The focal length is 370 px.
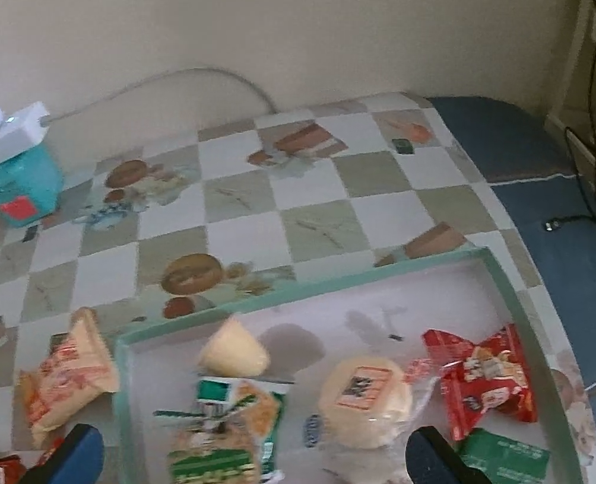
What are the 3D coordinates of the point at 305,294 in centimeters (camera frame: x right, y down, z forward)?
(0.5, 3.7, 25.5)

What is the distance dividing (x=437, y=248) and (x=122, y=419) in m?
0.278

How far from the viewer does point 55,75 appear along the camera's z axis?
305mm

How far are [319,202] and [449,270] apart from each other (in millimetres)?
130

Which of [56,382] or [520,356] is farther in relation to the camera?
[520,356]

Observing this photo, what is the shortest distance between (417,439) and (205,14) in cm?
39.5

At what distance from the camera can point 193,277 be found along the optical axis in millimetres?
292

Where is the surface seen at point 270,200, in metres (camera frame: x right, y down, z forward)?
(-0.024, -0.039, 0.341)

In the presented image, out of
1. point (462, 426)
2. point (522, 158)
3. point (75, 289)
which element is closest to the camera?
point (462, 426)

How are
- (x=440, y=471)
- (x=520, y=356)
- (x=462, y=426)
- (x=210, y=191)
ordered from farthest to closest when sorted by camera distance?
(x=210, y=191) > (x=520, y=356) > (x=462, y=426) > (x=440, y=471)

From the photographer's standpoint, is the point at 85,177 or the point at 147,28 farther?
the point at 85,177

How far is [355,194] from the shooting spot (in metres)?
0.341

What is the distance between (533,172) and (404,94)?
18.9 centimetres

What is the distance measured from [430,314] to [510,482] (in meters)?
0.137

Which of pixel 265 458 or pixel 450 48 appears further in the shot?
pixel 450 48

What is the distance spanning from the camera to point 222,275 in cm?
29.2

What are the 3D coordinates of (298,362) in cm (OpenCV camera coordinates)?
(0.1, 8.3, 24.2)

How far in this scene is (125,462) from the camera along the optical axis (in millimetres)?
179

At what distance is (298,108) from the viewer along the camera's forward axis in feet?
1.420

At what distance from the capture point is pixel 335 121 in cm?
40.6

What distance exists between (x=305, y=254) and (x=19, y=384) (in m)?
0.279

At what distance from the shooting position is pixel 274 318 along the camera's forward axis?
10.21 inches

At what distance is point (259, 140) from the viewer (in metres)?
0.393
